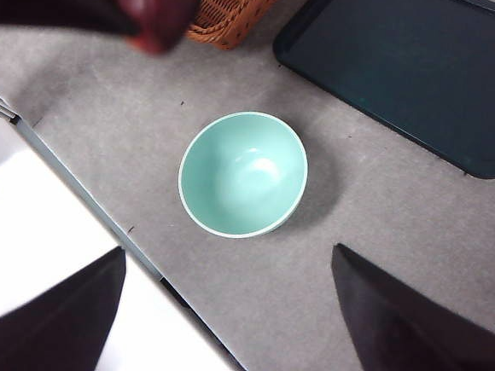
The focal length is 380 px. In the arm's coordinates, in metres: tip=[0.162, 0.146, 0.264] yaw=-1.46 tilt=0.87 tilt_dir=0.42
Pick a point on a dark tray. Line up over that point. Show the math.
Dark tray: at (393, 56)
Where the gripper would land: (322, 317)
Offset right in the picture ≈ 0.096 m
Offset up in the picture ≈ 0.247 m
Picture right, in the arm's axes = (cos(yaw), sin(yaw)) = (cos(-1.46), sin(-1.46)) = (0.111, -0.994)
Picture up, in the arm's axes = (-sin(yaw), cos(yaw)) = (0.994, 0.111)
Move = offset right · picture right + offset up · picture up = 0.096 · (0.111, -0.994) + 0.247 · (0.994, 0.111) = (0.256, -0.068) m
New position = tip + move = (0.162, 0.146) + (0.256, -0.068) = (0.418, 0.078) m
Distance to move = √(0.256² + (-0.068)²) = 0.265 m
Lined up before the move (within 0.02 m)? 0.265 ≥ 0.02, so no
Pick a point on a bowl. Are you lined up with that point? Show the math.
Bowl: at (243, 176)
Where the gripper would land: (322, 317)
Offset right in the picture ≈ -0.065 m
Offset up in the picture ≈ 0.135 m
Picture right, in the arm's axes = (cos(yaw), sin(yaw)) = (cos(-1.46), sin(-1.46)) = (0.111, -0.994)
Picture up, in the arm's axes = (-sin(yaw), cos(yaw)) = (0.994, 0.111)
Move = offset right · picture right + offset up · picture up = -0.065 · (0.111, -0.994) + 0.135 · (0.994, 0.111) = (0.127, 0.080) m
New position = tip + move = (0.162, 0.146) + (0.127, 0.080) = (0.289, 0.226) m
Distance to move = √(0.127² + 0.080²) = 0.150 m
Lined up (within 0.02 m)? 0.150 ≥ 0.02, so no
